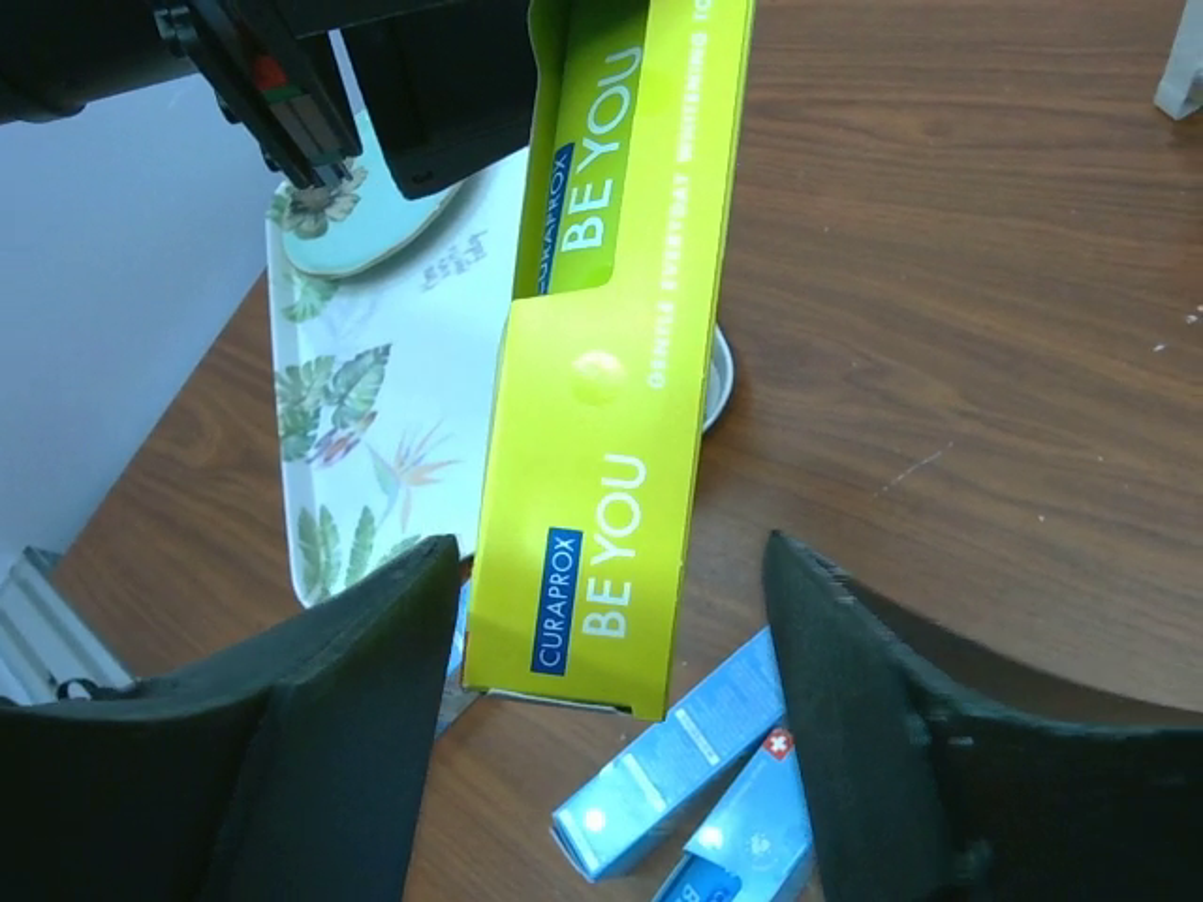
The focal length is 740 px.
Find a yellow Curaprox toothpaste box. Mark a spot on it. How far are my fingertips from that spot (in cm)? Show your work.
Where the fingertips would meet: pixel (609, 551), depth ≈ 14.9 cm
Yellow Curaprox toothpaste box: pixel (578, 572), depth ≈ 10.7 cm
Forward = object depth - fingertip depth = 10.7 - 14.9 = -4.2 cm
Right of the fingertips ≈ -0.4 cm
Down from the fingertips ≈ -0.2 cm
Straight-line distance = √(forward² + right² + down²) = √((-4.2)² + (-0.4)² + (-0.2)²) = 4.2 cm
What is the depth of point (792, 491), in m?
0.378
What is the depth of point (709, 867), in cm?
29.8
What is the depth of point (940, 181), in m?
0.416
